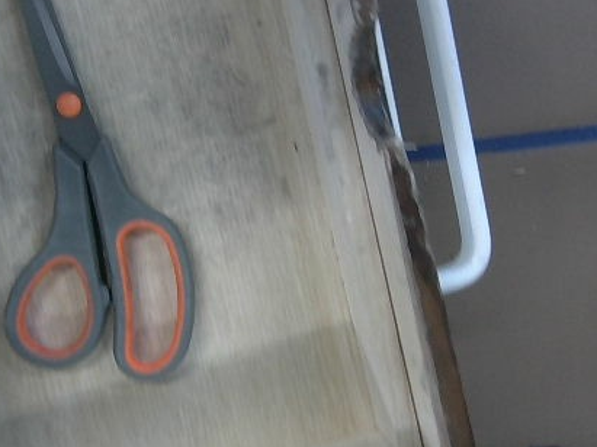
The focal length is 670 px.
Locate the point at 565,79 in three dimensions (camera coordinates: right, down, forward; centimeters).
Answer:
(15.8, -8.6, 40.8)

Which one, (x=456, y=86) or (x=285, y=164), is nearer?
(x=456, y=86)

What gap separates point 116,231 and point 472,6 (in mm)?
254

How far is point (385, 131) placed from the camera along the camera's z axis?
238mm

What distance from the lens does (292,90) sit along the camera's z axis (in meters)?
0.293

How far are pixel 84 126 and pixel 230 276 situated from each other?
8.8 centimetres

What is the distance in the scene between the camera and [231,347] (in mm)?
295

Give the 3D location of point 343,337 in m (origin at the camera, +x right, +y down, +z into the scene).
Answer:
(0.020, 0.051, 0.302)

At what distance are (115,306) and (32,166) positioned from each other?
0.068m

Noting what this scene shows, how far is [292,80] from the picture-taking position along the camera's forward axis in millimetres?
293

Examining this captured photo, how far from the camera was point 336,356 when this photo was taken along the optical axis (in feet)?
0.990

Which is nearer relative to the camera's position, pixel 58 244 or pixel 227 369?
pixel 58 244

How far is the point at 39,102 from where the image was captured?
275mm

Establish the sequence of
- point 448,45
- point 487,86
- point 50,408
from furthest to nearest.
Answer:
point 487,86, point 50,408, point 448,45

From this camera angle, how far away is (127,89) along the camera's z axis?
0.280m

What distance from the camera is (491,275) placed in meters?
0.416

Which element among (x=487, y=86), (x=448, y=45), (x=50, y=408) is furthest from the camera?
(x=487, y=86)

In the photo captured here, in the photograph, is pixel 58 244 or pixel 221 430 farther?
pixel 221 430

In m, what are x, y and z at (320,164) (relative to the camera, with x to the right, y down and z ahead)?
(0.009, -0.026, 0.297)

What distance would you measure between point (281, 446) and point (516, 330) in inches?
7.38

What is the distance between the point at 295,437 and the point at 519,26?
0.269 meters

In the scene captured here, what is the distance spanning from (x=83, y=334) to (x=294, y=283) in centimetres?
9.2

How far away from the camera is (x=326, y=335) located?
301 mm
